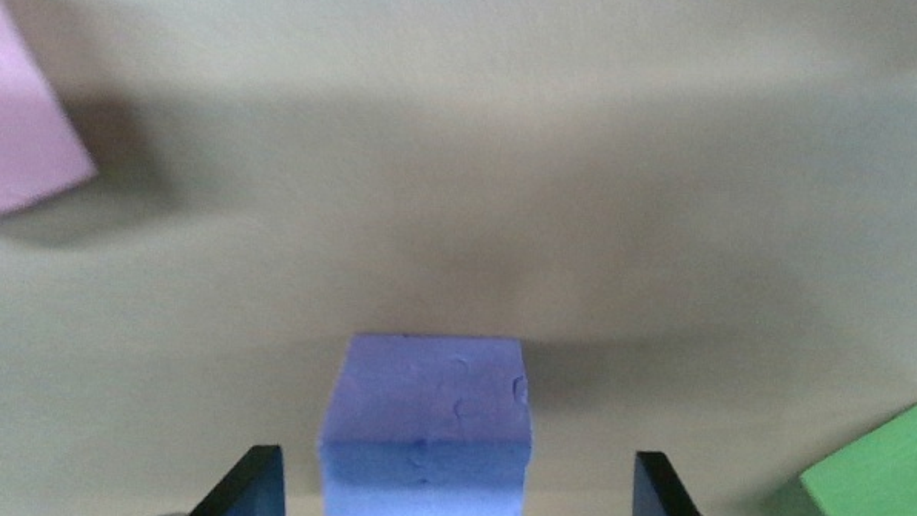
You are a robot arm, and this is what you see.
1. If the purple block at (46, 160) slid a bit leftward in the camera's view, would the room between it and the gripper become larger or smaller?
[a] larger
[b] smaller
a
2. After the blue block at (425, 430) and the purple block at (46, 160) trade places, the blue block at (425, 430) ends up on which side of where it started in the image, left or right?
[a] right
[b] left
b
3. When handing tools across in bottom-to-top image order, which of the blue block at (425, 430) or the purple block at (46, 160) passes over first?
[a] the blue block
[b] the purple block
a
